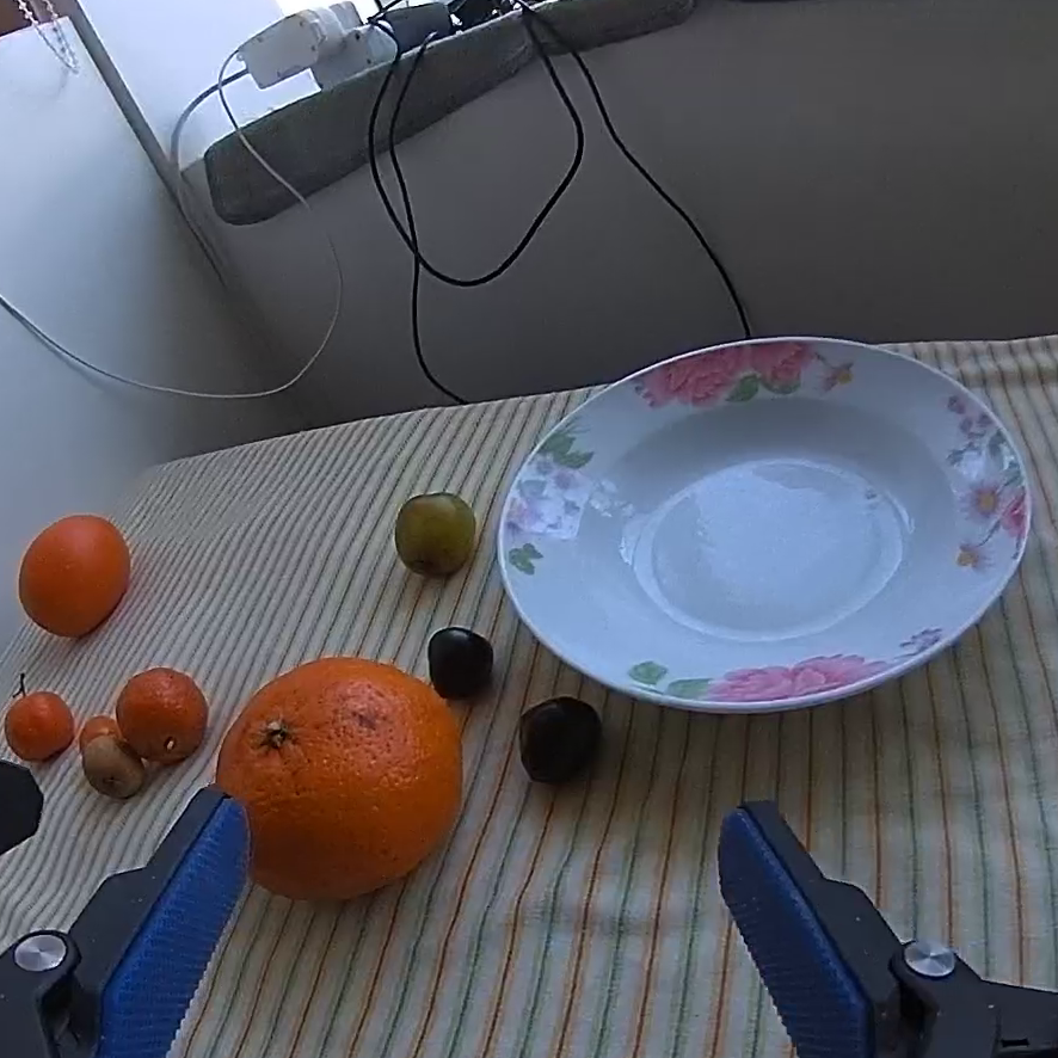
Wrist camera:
Input: Would you say the green fruit at x=436, y=534 is wider than 0.9 inches?
Output: Yes
Input: Which way along the image's horizontal axis does the empty floral plate at x=763, y=520 need to go to meet the big orange at x=340, y=776? Reply with left or right.
Output: left
Input: Which way must the empty floral plate at x=763, y=520 move to reach the green fruit at x=436, y=534, left or right?
Output: left
Input: The big orange at x=340, y=776 remains still. In the picture, must the empty floral plate at x=763, y=520 travel down or up to get to it?
Output: down
